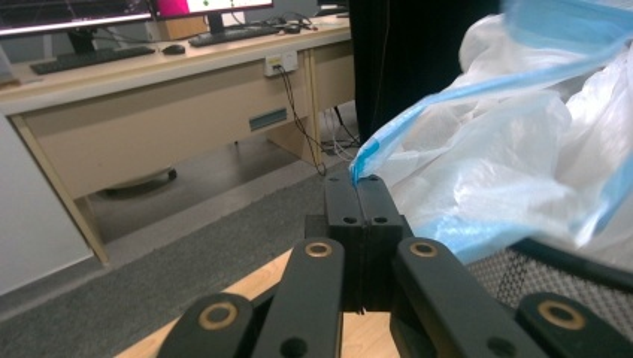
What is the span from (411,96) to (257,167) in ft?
3.157

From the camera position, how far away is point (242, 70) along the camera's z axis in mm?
1433

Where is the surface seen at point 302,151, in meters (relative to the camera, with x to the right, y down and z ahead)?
(-0.096, -0.169, 1.985)

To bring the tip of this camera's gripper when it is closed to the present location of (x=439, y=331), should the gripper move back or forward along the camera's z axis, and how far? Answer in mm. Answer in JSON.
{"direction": "back", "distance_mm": 61}

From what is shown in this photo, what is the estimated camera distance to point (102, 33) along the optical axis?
1632mm

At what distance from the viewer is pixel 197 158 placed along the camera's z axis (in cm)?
210.8

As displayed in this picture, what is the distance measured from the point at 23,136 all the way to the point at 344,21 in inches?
62.63

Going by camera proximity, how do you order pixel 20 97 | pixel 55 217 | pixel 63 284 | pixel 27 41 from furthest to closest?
pixel 27 41, pixel 63 284, pixel 55 217, pixel 20 97

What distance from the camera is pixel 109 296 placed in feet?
3.978

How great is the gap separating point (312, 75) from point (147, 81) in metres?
0.784

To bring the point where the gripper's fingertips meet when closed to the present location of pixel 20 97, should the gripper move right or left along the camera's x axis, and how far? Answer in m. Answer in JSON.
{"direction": "left", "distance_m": 0.933}

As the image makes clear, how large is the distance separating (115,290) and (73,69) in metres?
0.856

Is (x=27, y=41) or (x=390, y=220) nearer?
(x=390, y=220)

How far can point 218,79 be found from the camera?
1.383 m

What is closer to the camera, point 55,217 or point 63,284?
point 55,217

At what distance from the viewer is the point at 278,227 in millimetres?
1478

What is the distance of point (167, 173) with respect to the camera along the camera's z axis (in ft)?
6.326

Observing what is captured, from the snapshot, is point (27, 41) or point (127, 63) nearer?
point (127, 63)

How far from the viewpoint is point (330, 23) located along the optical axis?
1.825 meters

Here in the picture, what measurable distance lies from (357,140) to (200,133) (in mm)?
1077

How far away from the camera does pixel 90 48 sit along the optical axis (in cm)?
141.6

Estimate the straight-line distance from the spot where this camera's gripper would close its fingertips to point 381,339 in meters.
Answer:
0.331

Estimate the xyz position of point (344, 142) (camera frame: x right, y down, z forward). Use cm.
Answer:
(17.4, -24.5, 216.9)

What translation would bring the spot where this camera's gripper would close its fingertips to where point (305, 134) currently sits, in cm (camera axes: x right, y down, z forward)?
(-8.0, -25.1, 167.6)

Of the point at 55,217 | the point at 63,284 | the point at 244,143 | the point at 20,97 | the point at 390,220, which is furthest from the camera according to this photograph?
the point at 244,143

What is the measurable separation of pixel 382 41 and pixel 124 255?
1.454 meters

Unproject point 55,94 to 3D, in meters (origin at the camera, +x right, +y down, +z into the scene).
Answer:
(-0.850, -0.274, 1.043)
